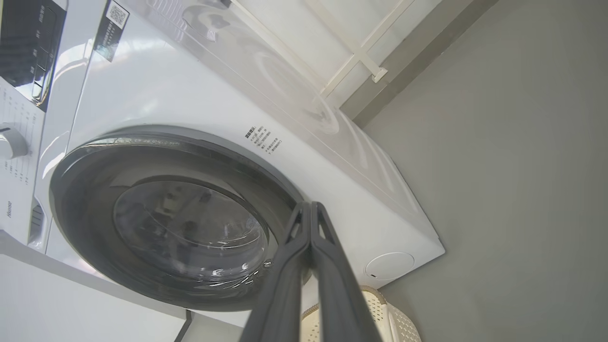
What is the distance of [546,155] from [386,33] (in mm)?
823

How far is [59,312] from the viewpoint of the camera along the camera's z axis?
1240mm

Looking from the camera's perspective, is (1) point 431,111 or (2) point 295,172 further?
(1) point 431,111

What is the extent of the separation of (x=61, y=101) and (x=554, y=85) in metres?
0.917

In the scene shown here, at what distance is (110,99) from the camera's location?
289 millimetres

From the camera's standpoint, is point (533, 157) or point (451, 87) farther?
point (451, 87)

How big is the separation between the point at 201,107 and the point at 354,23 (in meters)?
0.913

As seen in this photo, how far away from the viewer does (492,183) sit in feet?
1.611

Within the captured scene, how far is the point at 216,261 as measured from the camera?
534 millimetres

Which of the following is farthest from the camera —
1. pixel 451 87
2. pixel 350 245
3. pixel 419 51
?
pixel 419 51

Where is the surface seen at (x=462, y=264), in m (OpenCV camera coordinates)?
(0.314, 0.184, 0.451)

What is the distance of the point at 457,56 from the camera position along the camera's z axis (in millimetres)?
830

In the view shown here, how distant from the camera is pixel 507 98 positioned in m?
0.576

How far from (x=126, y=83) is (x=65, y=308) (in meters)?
1.757

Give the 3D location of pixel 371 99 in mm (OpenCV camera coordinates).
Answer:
(297, -309, 1007)

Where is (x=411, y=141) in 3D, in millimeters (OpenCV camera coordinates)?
(363, -98, 776)

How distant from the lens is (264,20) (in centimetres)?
93.5

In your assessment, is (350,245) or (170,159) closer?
(170,159)

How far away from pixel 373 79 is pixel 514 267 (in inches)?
34.99

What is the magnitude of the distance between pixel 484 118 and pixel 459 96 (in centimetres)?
15.6

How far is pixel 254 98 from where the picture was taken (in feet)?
0.994

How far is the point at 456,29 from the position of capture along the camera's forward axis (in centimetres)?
87.8

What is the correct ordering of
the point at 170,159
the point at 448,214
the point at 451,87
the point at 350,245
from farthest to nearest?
the point at 451,87
the point at 448,214
the point at 350,245
the point at 170,159
